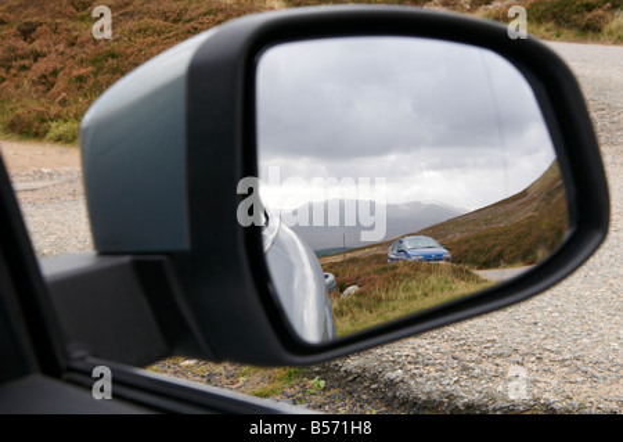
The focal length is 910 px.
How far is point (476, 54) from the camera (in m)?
0.557
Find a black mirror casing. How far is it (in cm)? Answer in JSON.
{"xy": [223, 155], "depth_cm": 39.4}
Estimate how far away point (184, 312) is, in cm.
42.5
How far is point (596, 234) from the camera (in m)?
0.548
